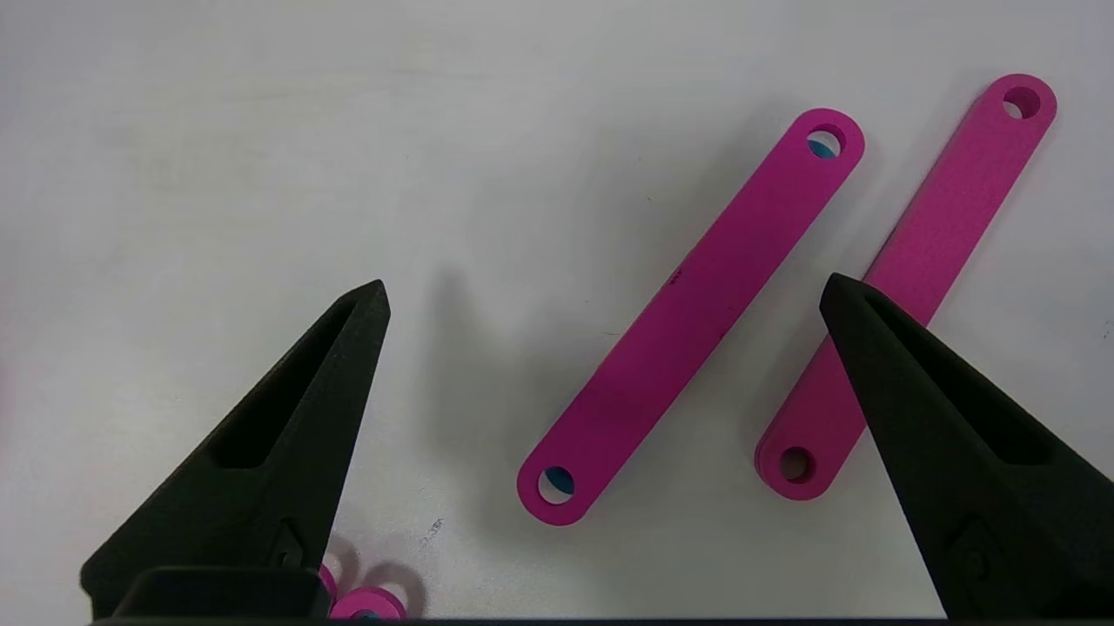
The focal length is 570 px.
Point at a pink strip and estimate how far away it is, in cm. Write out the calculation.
Pixel: (679, 329)
Opposite edges: (534, 514), (845, 116)
Apparent size = √((845 - 534)² + (514 - 116)²) = 505 px
True size ≈ 13.1 cm
Depth = focal length × true size / apparent size = 570 × 13.1 / 505 = 14.8 cm
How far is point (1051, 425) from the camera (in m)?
0.141
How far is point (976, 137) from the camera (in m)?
0.146
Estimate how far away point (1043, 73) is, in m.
0.155
